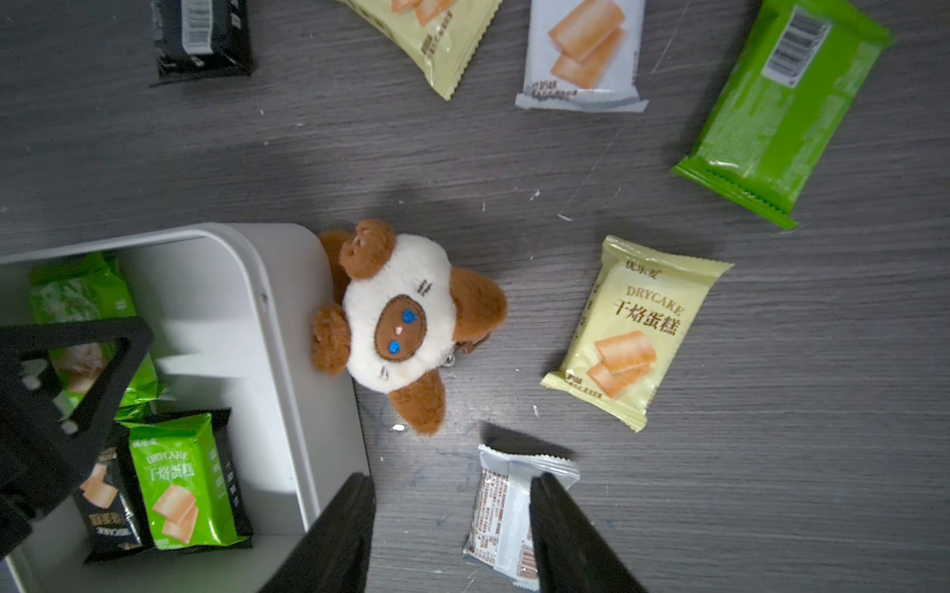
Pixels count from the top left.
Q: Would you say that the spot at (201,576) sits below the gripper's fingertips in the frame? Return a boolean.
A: true
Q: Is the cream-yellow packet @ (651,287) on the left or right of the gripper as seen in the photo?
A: right
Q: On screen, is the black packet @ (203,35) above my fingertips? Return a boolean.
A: true
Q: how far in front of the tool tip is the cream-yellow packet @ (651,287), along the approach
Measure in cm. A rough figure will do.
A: 8 centimeters
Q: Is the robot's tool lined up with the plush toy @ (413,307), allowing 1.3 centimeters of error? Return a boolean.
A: false
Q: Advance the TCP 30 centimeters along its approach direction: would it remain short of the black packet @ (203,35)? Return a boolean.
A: false
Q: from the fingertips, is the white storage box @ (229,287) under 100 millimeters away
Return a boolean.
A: false
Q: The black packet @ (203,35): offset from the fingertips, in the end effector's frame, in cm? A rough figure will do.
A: 12 centimeters left, 12 centimeters up, 13 centimeters forward
